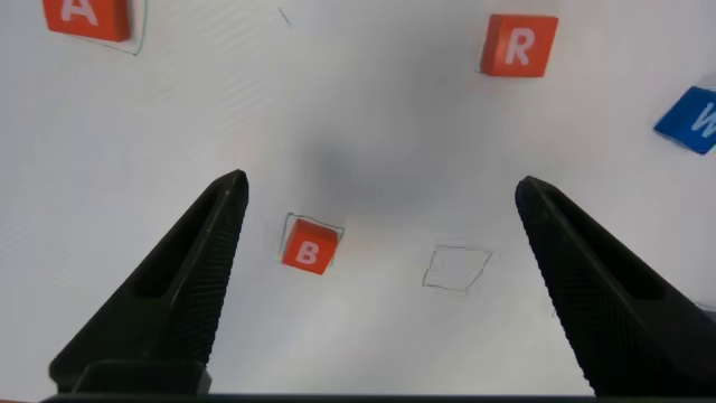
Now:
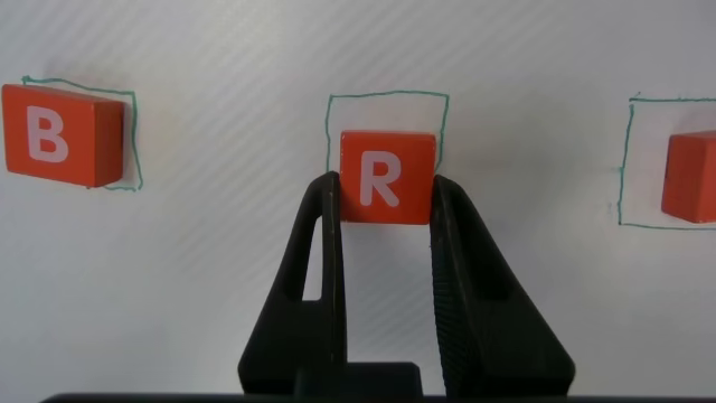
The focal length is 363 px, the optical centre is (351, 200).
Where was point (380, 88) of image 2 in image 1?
[462, 246]
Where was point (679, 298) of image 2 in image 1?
[557, 339]
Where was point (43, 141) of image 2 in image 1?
[305, 255]
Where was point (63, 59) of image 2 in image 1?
[313, 209]
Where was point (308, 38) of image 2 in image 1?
[438, 222]
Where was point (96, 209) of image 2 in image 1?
[303, 273]
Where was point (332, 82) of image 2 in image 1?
[442, 240]
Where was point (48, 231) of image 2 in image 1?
[272, 278]
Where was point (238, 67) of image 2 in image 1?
[401, 227]
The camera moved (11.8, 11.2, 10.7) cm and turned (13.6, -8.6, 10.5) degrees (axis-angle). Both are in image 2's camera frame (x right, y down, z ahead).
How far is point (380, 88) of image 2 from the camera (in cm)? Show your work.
In image 1: (462, 246)
Lens distortion: small
Corrected for the turn = (462, 246) rotated by (-13.6, 8.6, -10.5) degrees = (549, 314)
Parallax in y = 314 - 88 = 226 px
Pixels from centre = 314 - 200 = 114 px
Depth = (focal length * move down - pixels from centre * move ahead) / parallax = (363 * 11.2 - 114 * 10.7) / 226 = (4065.6 - 1219.8) / 226 = 2845.8 / 226 = 12.6 cm
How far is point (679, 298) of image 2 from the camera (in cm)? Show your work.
In image 1: (557, 339)
Lens distortion: small
Corrected for the turn = (557, 339) rotated by (-13.6, 8.6, -10.5) degrees = (708, 416)
Parallax in y = 416 - 298 = 118 px
Pixels from centre = 416 - 200 = 216 px
Depth = (focal length * move down - pixels from centre * move ahead) / parallax = (363 * 11.2 - 216 * 10.7) / 118 = (4065.6 - 2311.2) / 118 = 1754.4 / 118 = 14.9 cm
